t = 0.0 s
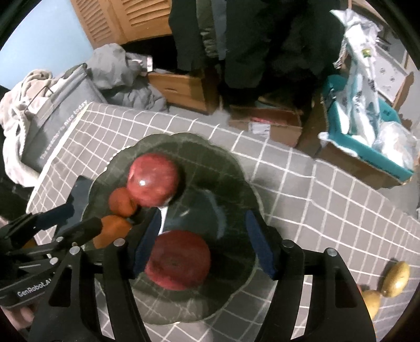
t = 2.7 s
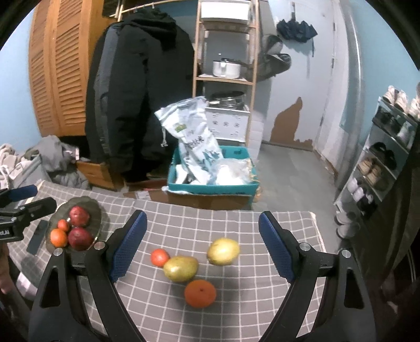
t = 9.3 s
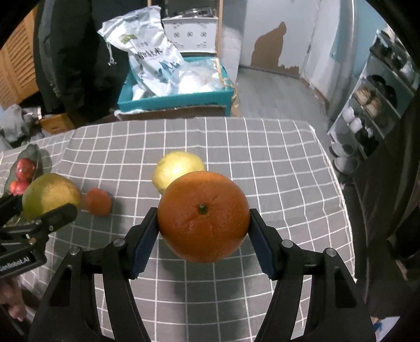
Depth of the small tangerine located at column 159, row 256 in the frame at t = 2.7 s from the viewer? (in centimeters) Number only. 32.2
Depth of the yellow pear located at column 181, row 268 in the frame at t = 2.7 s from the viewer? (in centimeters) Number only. 29.0
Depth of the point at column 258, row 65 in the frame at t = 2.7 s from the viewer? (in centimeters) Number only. 67.0
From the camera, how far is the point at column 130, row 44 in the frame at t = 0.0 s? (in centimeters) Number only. 59.0
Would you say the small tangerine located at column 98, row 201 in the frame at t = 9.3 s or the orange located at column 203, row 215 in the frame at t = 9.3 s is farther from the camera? small tangerine
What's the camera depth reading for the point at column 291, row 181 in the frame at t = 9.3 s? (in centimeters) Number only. 26.3
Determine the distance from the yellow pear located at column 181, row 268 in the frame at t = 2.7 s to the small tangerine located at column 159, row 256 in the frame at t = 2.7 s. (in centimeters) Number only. 6.2
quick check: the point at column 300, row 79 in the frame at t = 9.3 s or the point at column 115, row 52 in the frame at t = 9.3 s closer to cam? point at column 115, row 52 in the frame at t = 9.3 s
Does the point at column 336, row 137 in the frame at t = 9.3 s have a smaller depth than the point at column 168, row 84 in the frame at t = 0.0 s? no
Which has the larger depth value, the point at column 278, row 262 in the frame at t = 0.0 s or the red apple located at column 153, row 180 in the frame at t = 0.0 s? red apple located at column 153, row 180 in the frame at t = 0.0 s
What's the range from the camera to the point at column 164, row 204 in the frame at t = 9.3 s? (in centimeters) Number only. 9.9
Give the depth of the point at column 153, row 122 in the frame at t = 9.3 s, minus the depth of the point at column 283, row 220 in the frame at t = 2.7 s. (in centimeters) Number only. -13.1
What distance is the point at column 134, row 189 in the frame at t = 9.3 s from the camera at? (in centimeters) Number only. 26.1
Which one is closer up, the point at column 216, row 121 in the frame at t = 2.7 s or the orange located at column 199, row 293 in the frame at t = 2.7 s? orange located at column 199, row 293 in the frame at t = 2.7 s
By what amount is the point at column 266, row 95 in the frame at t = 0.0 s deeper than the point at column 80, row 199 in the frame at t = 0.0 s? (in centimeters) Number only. 38.5
